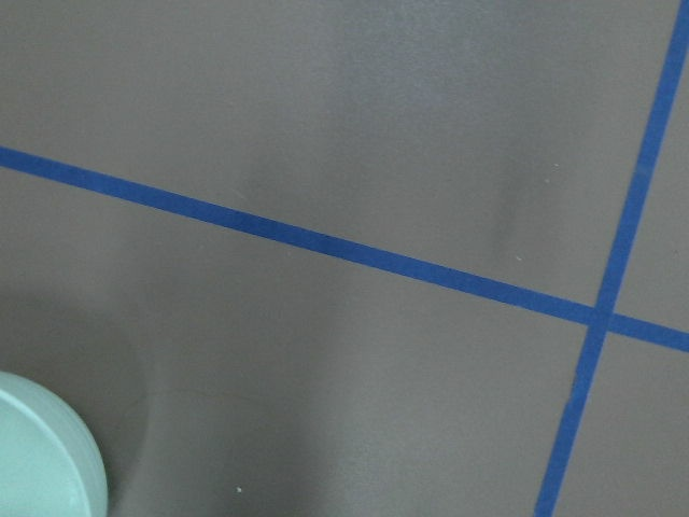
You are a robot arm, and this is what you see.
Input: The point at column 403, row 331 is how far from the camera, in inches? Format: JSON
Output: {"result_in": 10}
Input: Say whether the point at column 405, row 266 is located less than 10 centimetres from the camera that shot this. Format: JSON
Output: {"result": false}
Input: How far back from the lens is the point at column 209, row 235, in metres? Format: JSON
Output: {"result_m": 0.26}
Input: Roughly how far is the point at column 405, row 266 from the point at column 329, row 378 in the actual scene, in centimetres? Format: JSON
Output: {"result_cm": 7}
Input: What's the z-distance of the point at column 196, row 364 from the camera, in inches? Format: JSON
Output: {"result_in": 10}
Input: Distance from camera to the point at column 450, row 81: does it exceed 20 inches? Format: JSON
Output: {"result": false}
